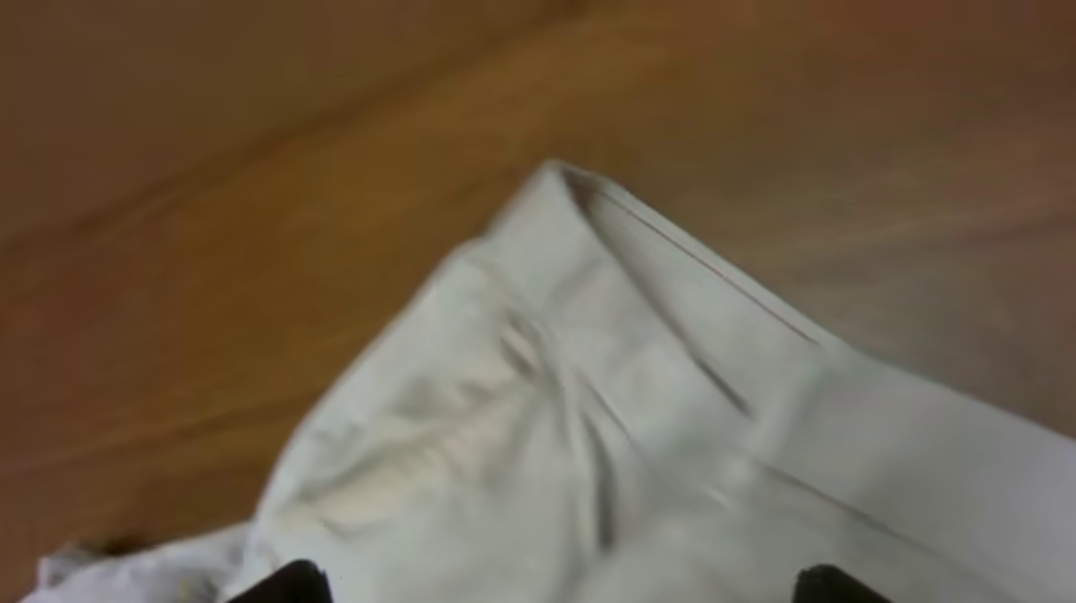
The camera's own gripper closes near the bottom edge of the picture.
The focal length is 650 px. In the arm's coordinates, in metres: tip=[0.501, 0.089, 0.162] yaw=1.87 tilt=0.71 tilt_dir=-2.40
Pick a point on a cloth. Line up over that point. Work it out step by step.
Cloth: pixel (602, 445)
Going straight down, the gripper lands at: (709, 533)
Offset right in the picture ≈ -0.044 m
Offset up in the picture ≈ 0.034 m
Picture right, in the arm's axes = (cos(yaw), sin(yaw)) = (cos(1.87), sin(1.87)) = (-0.295, 0.956)
Picture up, in the arm's axes = (-sin(yaw), cos(yaw)) = (-0.956, -0.295)
Move = offset right · picture right + offset up · picture up = -0.044 · (-0.295, 0.956) + 0.034 · (-0.956, -0.295) = (-0.020, -0.052) m
Target = tip + move = (0.501, 0.089) + (-0.020, -0.052) = (0.481, 0.037) m
Distance to move = √((-0.020)² + (-0.052)²) = 0.056 m
Already lined up (within 0.02 m)? 0.056 ≥ 0.02, so no
